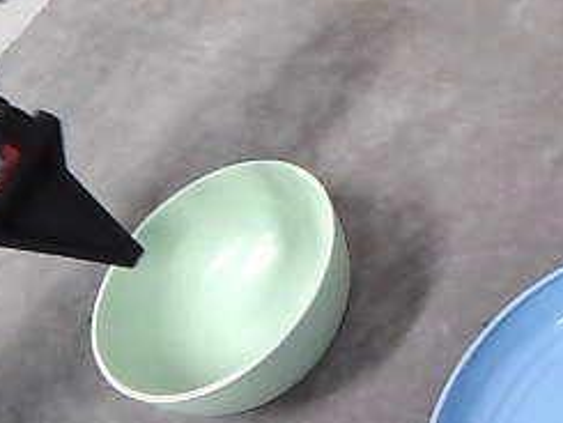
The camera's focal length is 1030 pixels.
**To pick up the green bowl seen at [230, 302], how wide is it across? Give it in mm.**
135 millimeters

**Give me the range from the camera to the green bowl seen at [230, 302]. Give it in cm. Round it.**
55 centimeters

